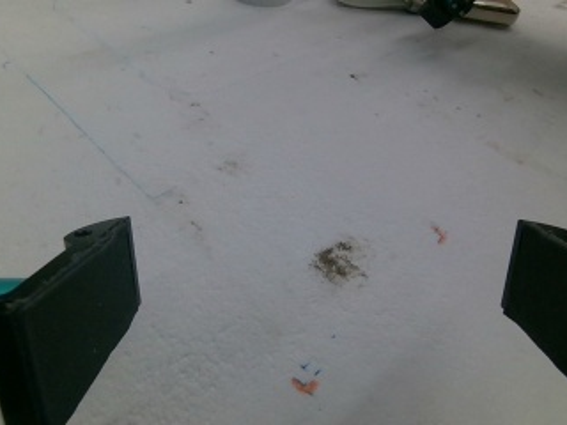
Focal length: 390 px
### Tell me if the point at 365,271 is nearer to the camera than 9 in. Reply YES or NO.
YES.

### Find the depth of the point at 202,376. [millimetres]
131 mm.

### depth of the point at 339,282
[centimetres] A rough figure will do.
16 cm.

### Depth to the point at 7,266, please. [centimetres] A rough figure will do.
15 cm.

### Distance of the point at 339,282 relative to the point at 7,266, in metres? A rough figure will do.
0.13 m.

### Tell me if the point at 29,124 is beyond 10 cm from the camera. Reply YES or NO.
YES.

